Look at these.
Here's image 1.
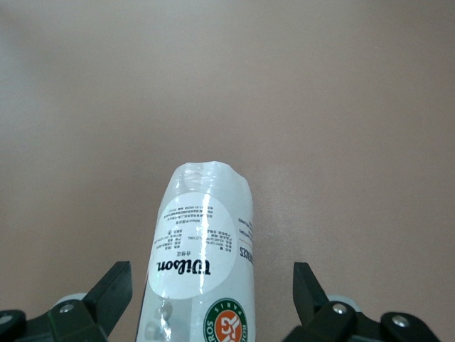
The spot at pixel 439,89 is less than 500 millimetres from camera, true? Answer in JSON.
{"answer": true}
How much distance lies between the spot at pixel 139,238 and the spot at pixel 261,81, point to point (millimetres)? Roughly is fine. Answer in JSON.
{"answer_mm": 257}
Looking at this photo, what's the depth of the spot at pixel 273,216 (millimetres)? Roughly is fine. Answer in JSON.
{"answer_mm": 256}
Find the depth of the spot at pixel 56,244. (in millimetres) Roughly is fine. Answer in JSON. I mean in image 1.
{"answer_mm": 266}
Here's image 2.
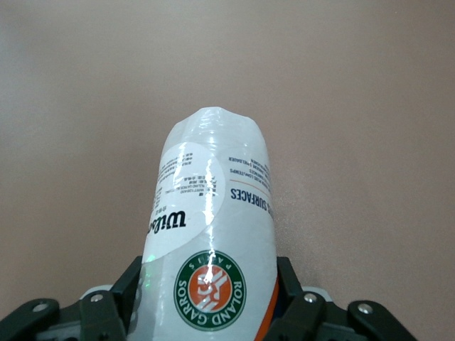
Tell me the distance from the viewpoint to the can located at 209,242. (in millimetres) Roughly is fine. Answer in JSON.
{"answer_mm": 116}
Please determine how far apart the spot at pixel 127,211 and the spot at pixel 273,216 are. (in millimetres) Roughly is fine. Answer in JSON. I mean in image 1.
{"answer_mm": 147}
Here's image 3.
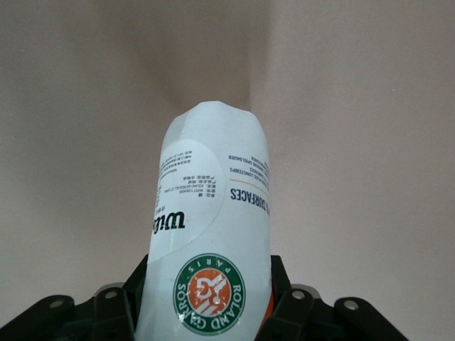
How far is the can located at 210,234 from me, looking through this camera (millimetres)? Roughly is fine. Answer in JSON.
{"answer_mm": 116}
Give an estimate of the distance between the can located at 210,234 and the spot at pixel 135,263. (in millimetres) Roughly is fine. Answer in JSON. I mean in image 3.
{"answer_mm": 272}
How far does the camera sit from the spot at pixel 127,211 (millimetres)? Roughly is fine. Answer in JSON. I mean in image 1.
{"answer_mm": 279}
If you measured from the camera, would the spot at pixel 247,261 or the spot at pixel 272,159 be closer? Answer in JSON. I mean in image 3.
{"answer": "spot at pixel 247,261"}
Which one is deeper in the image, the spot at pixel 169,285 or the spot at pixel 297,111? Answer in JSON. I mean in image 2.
{"answer": "spot at pixel 297,111"}
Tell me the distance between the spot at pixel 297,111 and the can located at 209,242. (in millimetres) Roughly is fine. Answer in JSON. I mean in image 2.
{"answer_mm": 194}
